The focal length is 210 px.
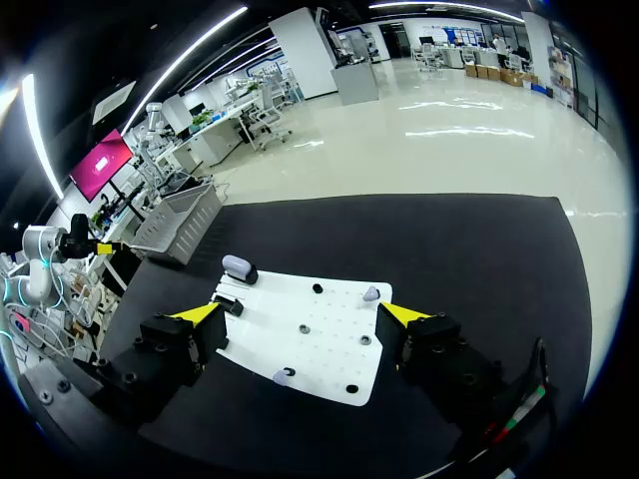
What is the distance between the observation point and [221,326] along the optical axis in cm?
9.9

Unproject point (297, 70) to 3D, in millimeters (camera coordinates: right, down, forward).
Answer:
(-245, -3756, 3808)

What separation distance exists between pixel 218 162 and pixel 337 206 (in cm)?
378.1

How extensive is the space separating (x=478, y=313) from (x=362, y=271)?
175 mm

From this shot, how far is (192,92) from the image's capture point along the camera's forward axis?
180.95 inches

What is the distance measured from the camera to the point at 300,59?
11.707 feet

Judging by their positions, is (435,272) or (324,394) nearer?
(324,394)

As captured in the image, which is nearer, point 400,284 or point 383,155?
point 400,284

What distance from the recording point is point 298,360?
228 mm

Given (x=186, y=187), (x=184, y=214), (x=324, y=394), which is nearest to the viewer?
(x=324, y=394)

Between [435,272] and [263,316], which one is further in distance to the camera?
[263,316]

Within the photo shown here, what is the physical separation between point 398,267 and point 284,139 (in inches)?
126.78

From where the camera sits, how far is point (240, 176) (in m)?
2.718

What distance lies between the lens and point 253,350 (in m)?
0.256

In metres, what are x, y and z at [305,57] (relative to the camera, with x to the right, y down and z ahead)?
(-0.059, -3.928, 3.507)

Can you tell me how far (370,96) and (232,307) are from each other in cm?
390.1

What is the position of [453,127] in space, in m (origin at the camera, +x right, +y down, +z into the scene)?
(1.658, -1.204, 1.749)

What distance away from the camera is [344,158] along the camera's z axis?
2.022 meters

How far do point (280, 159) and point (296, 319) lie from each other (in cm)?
258.2

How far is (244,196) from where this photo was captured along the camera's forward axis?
7.459ft

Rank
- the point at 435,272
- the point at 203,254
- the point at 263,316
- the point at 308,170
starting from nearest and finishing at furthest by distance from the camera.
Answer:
the point at 435,272
the point at 263,316
the point at 203,254
the point at 308,170

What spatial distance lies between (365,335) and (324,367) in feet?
0.203

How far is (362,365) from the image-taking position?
0.198 metres
